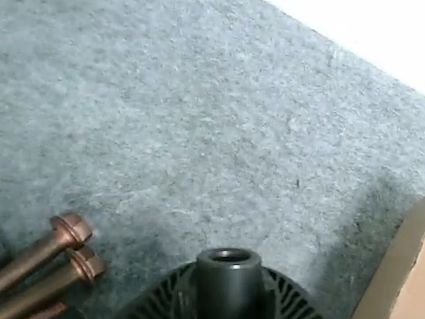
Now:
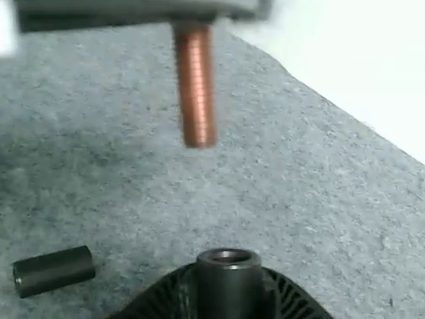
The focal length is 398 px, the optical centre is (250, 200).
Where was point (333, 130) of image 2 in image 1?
[233, 12]
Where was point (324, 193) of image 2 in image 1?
[224, 81]
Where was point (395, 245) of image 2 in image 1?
[302, 127]
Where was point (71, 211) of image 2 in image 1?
out of view
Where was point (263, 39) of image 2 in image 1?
out of view
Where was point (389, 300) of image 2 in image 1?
[295, 182]
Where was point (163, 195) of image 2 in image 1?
[25, 100]
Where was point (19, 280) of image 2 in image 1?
out of view
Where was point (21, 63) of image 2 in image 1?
out of view
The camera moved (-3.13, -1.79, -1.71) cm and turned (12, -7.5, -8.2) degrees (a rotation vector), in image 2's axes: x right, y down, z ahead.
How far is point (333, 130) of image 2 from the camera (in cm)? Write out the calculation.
In image 1: (233, 12)
Lens distortion: small
With the camera's turn undone = (233, 12) rotated by (-12, 7.5, 8.2) degrees = (304, 108)
Parallax in x = 304 - 333 = -29 px
Pixels from centre = 304 - 250 = 54 px
Depth = (focal length · move right - pixels from centre · move ahead) / parallax = (398 · (-3.13) - 54 · (-1.71)) / (-29) = (-1245.74 - (-92.34)) / (-29) = -1153.4 / (-29) = 39.8 cm
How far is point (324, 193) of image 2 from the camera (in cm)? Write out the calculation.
In image 1: (224, 81)
Lens distortion: small
With the camera's turn undone = (224, 81) rotated by (-12, 7.5, 8.2) degrees = (287, 169)
Parallax in x = 287 - 324 = -37 px
Pixels from centre = 287 - 250 = 37 px
Depth = (focal length · move right - pixels from centre · move ahead) / parallax = (398 · (-3.13) - 37 · (-1.71)) / (-37) = (-1245.74 - (-63.27)) / (-37) = -1182.47 / (-37) = 32.0 cm
